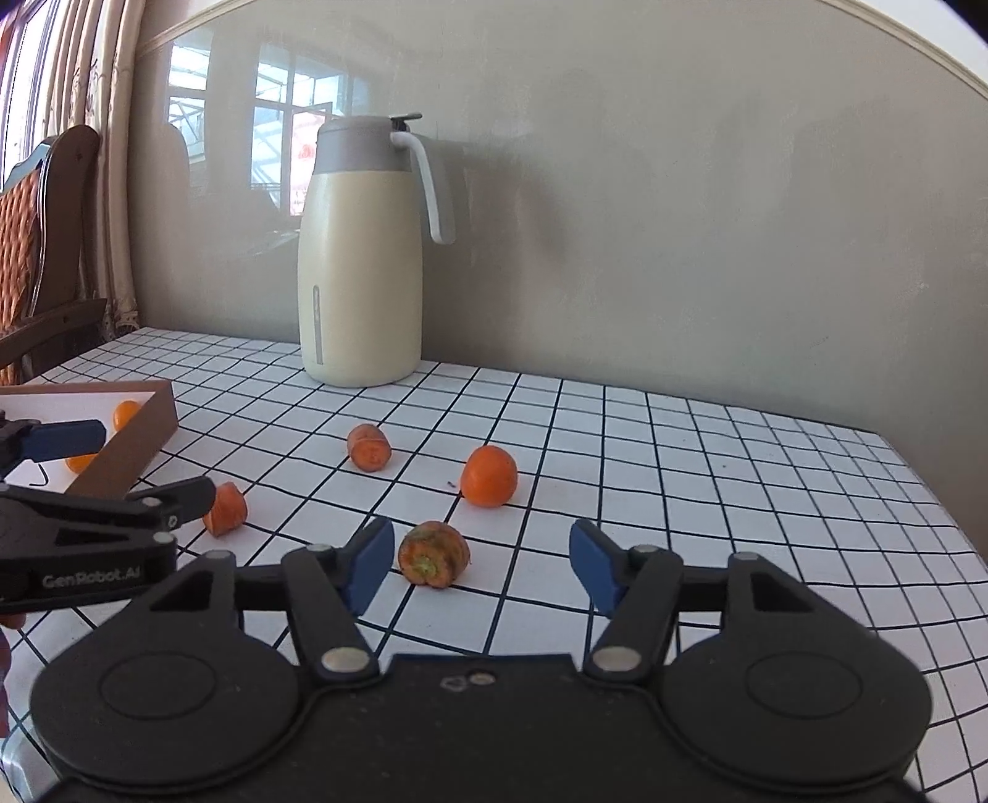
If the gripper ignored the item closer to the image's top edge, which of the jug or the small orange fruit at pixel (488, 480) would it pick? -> the small orange fruit
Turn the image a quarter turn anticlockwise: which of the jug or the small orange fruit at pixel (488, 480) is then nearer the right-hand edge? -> the small orange fruit
